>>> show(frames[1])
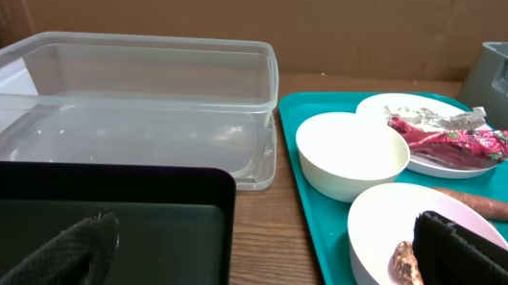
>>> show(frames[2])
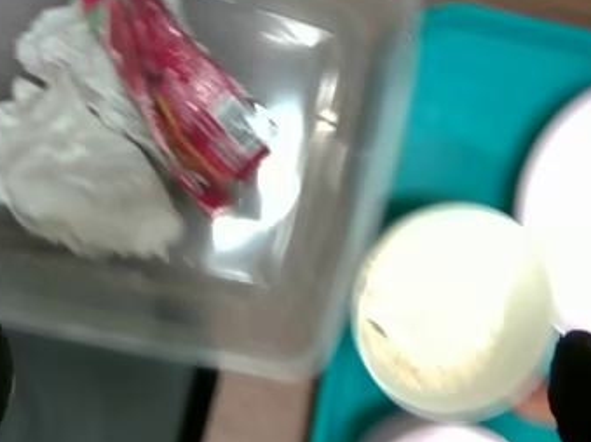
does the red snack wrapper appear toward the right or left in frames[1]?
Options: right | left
right
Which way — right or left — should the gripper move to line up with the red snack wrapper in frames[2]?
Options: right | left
left
